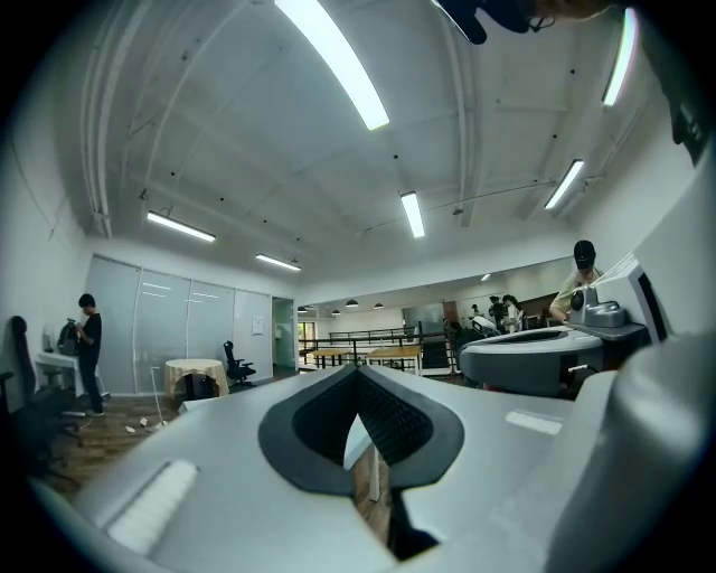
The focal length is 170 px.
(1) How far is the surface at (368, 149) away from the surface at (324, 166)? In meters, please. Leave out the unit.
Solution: 0.72
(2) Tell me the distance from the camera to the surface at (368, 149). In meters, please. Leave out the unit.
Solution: 2.06
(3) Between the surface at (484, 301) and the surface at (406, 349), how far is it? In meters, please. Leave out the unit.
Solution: 3.61
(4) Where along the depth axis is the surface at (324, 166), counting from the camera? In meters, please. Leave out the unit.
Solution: 2.32
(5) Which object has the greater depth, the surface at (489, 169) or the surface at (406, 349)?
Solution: surface at (406, 349)
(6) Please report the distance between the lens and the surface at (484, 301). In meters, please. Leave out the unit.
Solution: 4.82
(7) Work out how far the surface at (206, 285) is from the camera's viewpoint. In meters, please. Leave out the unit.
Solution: 3.01
